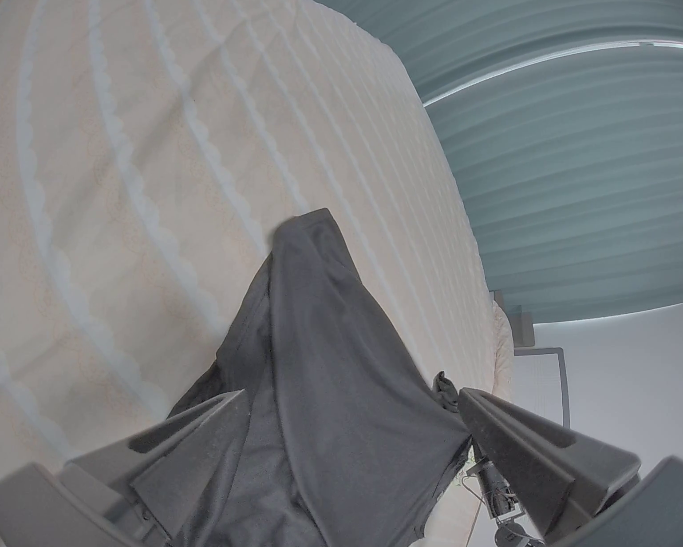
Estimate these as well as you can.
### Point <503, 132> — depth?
100.2 cm

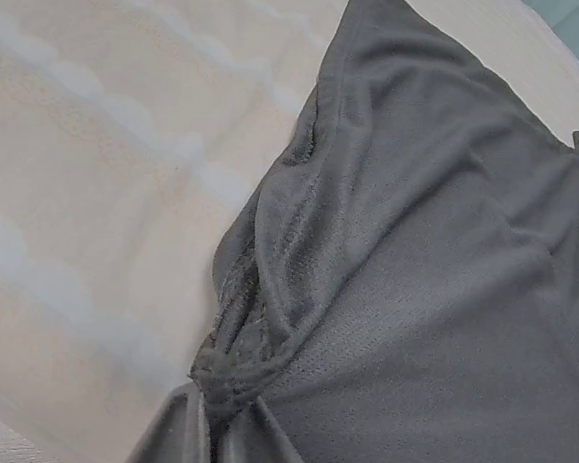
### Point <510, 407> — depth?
19.1 cm

